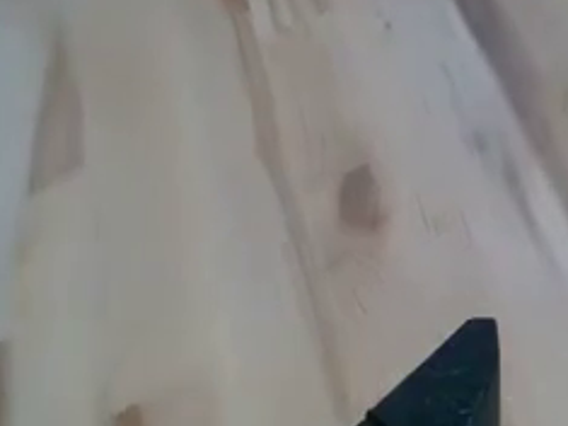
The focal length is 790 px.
Q1. So how far away from us is the spot at pixel (x=76, y=415) in this picture, in centimetres?
A1. It's about 31.3 centimetres away.

Q2. Can you tell how far the spot at pixel (x=225, y=279) is from the camera, in centimetres?
A2. That's 31.0 centimetres.

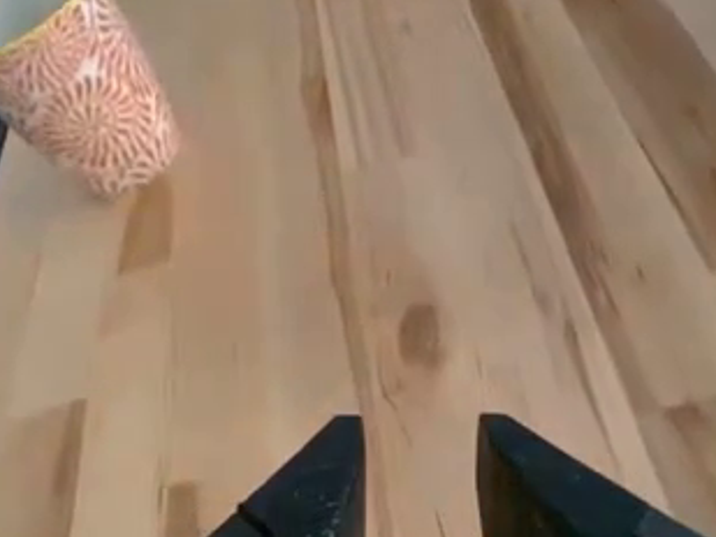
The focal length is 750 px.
Q3. So how far away from us is the spot at pixel (x=478, y=248) in this picture, in centimetres?
A3. It's about 31.9 centimetres away.

Q4. Can you tell how far the spot at pixel (x=269, y=214) is from the camera, in centimetres?
A4. That's 37.7 centimetres.

